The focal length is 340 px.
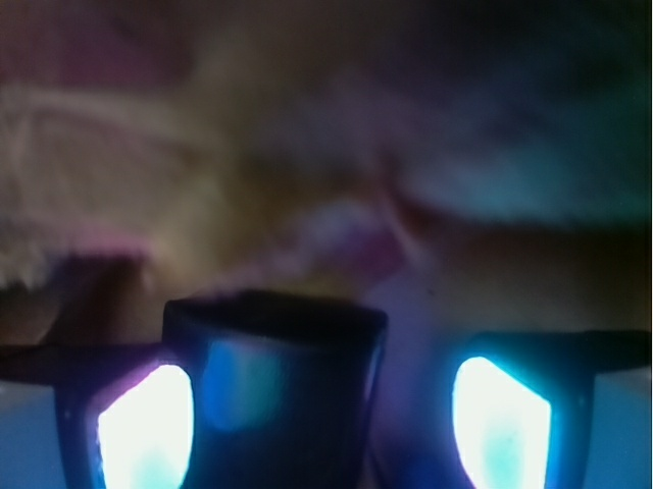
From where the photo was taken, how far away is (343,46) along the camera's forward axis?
0.090 m

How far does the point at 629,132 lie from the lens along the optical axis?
78mm

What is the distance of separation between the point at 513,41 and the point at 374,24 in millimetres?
37

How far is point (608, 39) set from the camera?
0.080 metres

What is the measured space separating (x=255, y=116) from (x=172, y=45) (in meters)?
0.036

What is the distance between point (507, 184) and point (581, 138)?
0.023 meters

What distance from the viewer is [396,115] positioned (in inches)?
3.42

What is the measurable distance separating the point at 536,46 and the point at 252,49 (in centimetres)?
7.8

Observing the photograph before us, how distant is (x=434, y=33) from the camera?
0.087 metres

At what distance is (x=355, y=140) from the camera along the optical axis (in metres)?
0.088

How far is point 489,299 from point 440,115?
0.048 metres

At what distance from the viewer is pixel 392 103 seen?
87 millimetres

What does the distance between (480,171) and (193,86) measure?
0.082 meters

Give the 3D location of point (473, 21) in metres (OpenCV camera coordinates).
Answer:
(0.044, -0.061, 0.085)

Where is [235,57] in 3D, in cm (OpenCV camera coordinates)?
(-2.2, -5.5, 9.4)

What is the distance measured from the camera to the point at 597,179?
0.079 metres

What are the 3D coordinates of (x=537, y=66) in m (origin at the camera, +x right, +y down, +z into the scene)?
(0.060, -0.048, 0.083)

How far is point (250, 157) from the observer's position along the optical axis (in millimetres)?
91
